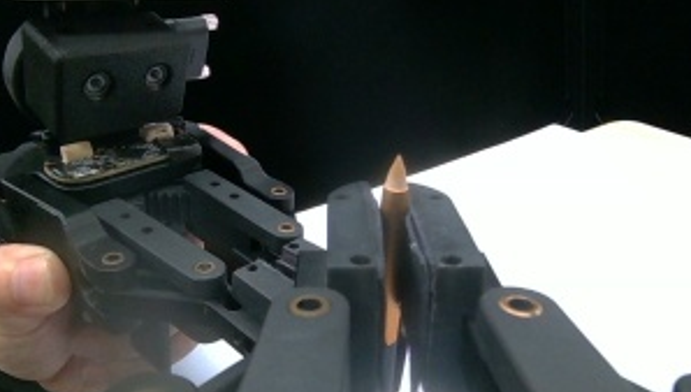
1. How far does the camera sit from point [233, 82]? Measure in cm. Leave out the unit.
116.5
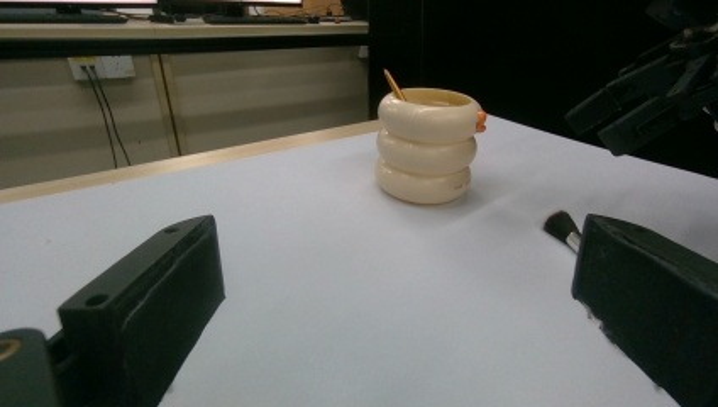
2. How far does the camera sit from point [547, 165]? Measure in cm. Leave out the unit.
48.1
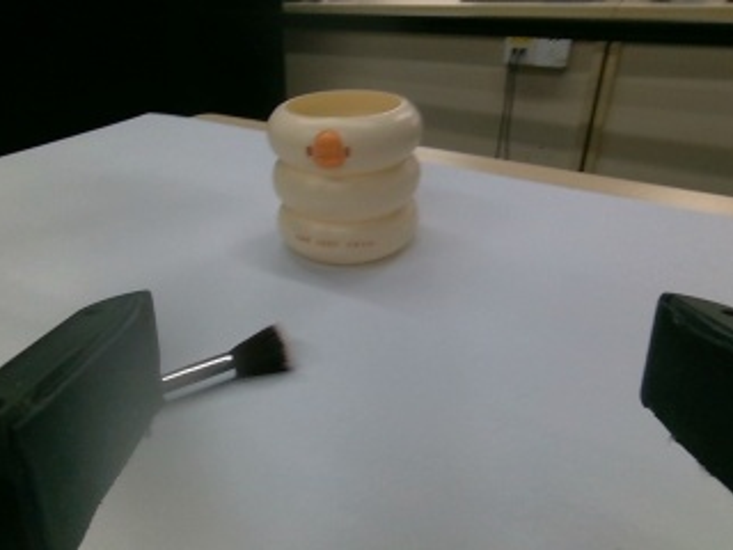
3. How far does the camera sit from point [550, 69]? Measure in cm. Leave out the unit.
143.6
